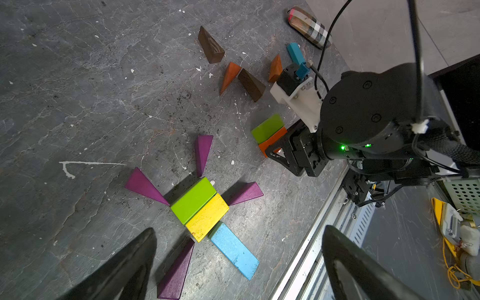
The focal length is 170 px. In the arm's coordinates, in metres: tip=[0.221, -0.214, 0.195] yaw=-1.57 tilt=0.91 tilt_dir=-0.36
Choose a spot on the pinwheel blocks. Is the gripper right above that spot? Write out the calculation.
Pinwheel blocks: pixel (200, 207)
Where the gripper would land: (193, 222)
Gap right in the image ≈ 0.008 m
Gap up in the image ≈ 0.018 m
Image right, in the arm's axes = (cos(yaw), sin(yaw)) = (cos(-1.57), sin(-1.57)) = (0.001, -1.000)
Image up, in the arm's axes = (-sin(yaw), cos(yaw)) = (1.000, 0.001)
Move = gap right × image right + gap up × image up = 0.008 × (0.001, -1.000) + 0.018 × (1.000, 0.001) = (0.018, -0.008) m
Target = tip + move = (0.221, -0.214) + (0.018, -0.008) = (0.239, -0.222) m
Distance to move = √(0.018² + (-0.008)²) = 0.01970 m
Lined up (within 0.02 m)? 0.01970 < 0.02, so yes
